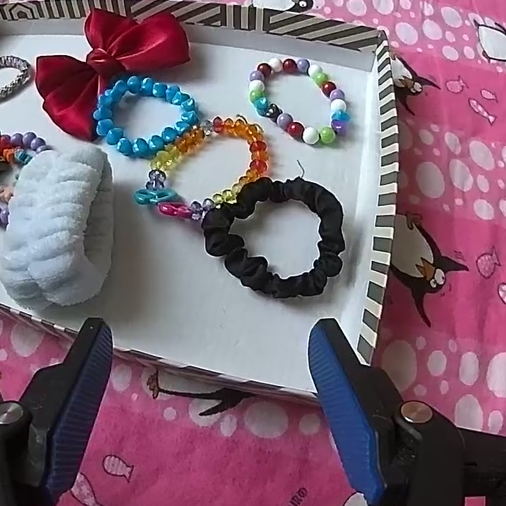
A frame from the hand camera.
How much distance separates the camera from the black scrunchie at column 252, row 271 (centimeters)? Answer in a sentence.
The black scrunchie at column 252, row 271 appears at a camera distance of 19.4 cm.
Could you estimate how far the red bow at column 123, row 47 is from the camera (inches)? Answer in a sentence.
The range from the camera to the red bow at column 123, row 47 is 10.8 in.
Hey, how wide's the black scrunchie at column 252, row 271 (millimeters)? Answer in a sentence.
To grasp the black scrunchie at column 252, row 271, the gripper must open about 63 mm.
